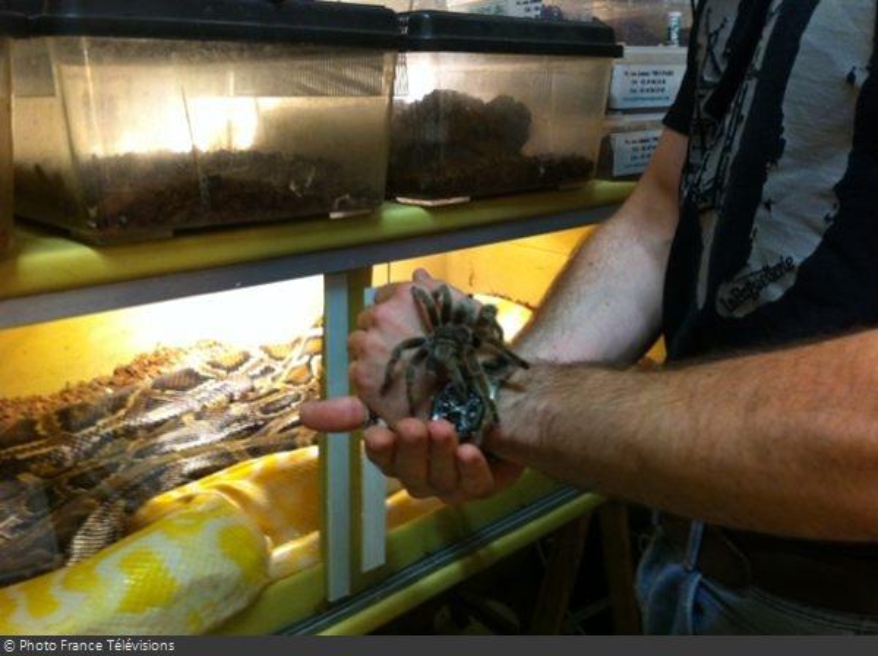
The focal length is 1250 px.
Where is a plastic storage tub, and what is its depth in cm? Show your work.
Location: (496, 106)
Edge pixels: (391, 141), (619, 53)
Span in the image = sqrt((619 - 391)**2 + (141 - 53)**2) = 244 px
Physical span ~ 32.8 cm
Distance from the camera = focal length * physical span / span in the image = 1250 * 32.8 / 244 = 168.0 cm
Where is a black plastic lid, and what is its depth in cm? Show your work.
Location: (505, 35)
Edge pixels: (403, 30), (619, 47)
Span in the image = sqrt((619 - 403)**2 + (47 - 30)**2) = 217 px
Physical span ~ 28.3 cm
Distance from the camera = focal length * physical span / span in the image = 1250 * 28.3 / 217 = 163.0 cm
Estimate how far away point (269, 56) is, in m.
1.430
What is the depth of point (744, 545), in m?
1.412
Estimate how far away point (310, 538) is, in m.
1.753
